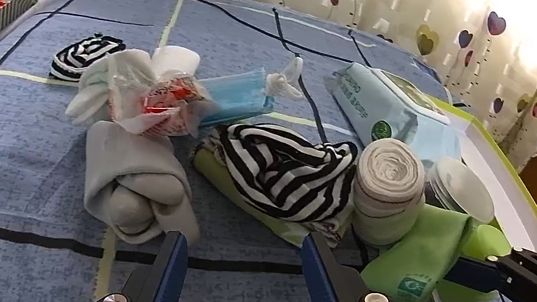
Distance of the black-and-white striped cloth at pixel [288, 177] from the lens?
17.0 centimetres.

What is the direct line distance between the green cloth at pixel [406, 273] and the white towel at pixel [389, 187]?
5.4 centimetres.

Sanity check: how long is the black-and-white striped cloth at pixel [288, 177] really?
7.5 centimetres.

